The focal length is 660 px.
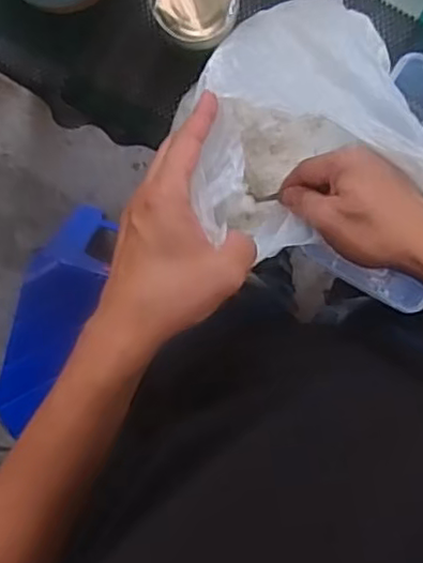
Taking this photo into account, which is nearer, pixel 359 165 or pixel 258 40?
pixel 359 165

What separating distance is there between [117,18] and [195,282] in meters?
0.38

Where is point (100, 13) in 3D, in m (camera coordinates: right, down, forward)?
(-0.109, -0.263, 0.634)

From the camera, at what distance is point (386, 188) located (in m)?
0.46

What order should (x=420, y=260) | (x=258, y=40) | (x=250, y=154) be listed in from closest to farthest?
1. (x=420, y=260)
2. (x=258, y=40)
3. (x=250, y=154)

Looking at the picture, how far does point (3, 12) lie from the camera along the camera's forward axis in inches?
24.76

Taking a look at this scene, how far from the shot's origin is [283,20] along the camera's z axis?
1.830 feet

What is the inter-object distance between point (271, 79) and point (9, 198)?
951 millimetres

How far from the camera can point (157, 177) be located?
1.316 ft

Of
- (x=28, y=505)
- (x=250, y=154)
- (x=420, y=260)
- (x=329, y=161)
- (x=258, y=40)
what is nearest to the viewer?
(x=28, y=505)

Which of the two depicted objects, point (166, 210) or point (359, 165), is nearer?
point (166, 210)

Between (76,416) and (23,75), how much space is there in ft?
1.32

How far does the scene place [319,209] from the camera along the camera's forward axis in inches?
18.31

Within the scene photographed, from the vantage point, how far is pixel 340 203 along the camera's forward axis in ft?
1.49

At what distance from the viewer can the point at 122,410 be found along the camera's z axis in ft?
1.29

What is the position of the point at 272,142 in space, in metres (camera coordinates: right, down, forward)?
(0.055, -0.128, 0.604)

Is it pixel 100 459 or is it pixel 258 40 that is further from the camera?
pixel 258 40

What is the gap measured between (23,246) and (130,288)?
40.24 inches

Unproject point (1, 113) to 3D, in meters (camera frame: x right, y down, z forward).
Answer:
(-0.418, -0.334, 1.291)

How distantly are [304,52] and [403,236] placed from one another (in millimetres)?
186

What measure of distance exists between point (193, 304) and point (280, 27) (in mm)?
290

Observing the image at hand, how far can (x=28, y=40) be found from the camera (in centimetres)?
63.5

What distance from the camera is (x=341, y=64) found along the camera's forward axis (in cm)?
51.8
